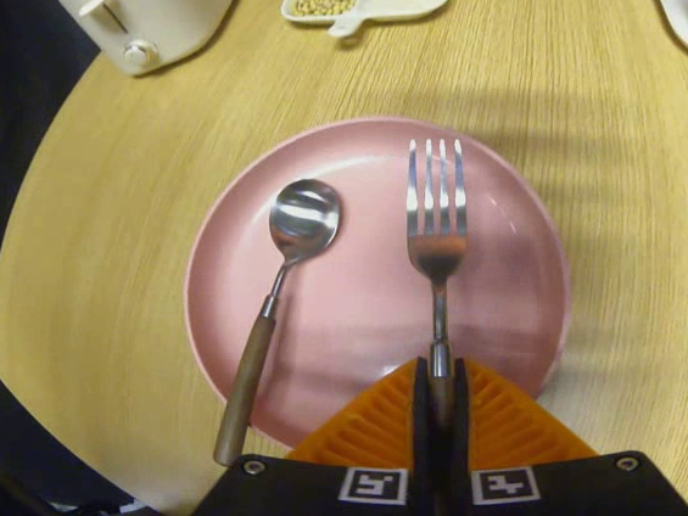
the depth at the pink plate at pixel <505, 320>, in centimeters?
18.5 cm.

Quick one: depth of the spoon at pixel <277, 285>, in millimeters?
208 mm.

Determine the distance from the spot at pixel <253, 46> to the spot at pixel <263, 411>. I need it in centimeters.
32.2 cm.

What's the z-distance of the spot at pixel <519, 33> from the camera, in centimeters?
23.3 cm.

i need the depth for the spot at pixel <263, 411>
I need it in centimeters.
20.1 cm.

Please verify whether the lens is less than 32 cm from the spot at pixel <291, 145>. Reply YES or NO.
YES.

